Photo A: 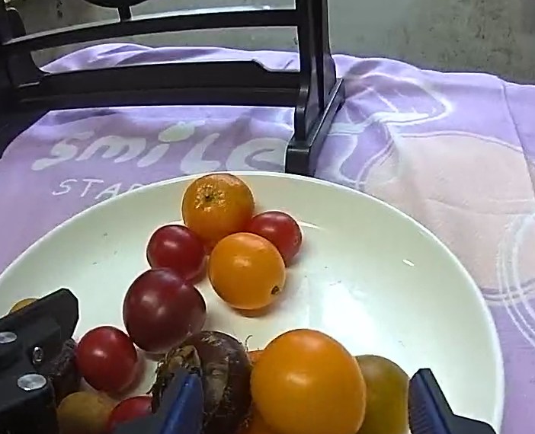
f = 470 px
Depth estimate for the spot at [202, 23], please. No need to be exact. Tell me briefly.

About 14 in.

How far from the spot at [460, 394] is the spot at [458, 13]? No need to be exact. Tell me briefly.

It's about 35 in.

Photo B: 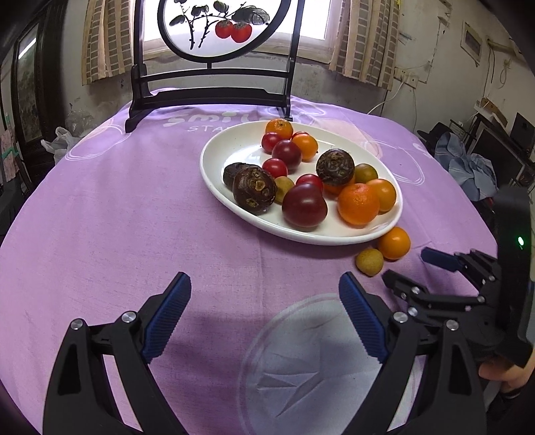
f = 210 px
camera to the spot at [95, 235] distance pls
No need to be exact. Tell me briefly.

That's 7 in.

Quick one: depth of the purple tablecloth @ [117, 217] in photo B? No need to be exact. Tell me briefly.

Looks like 7 in.

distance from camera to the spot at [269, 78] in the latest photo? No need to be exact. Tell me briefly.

34 in, roughly.

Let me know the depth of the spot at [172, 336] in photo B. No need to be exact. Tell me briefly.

Depth: 5 in.

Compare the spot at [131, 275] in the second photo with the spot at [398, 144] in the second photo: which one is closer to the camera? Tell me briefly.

The closer one is the spot at [131, 275] in the second photo.

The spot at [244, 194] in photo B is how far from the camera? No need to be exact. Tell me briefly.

Roughly 7 in.

